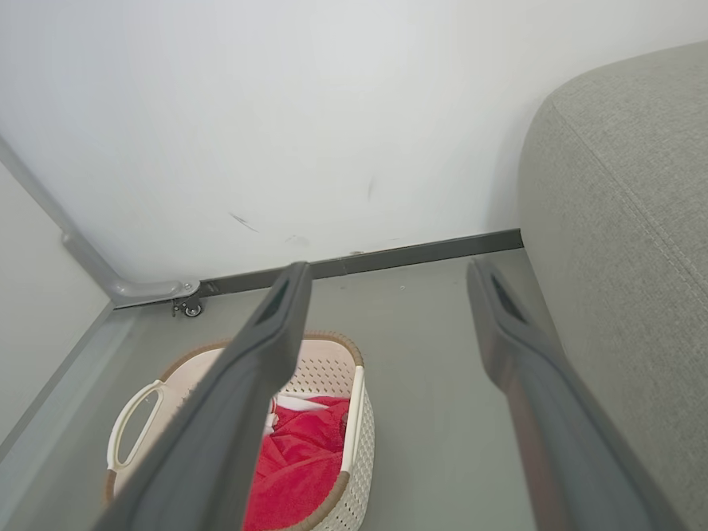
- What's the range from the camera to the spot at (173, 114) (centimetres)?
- 60.9 cm.
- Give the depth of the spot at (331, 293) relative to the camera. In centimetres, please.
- 78.9 cm.
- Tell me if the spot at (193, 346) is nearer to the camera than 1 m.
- Yes.
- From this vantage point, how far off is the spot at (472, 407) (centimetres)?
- 53.8 cm.
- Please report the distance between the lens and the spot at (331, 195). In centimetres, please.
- 68.6 cm.
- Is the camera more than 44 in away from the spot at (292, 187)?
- No.
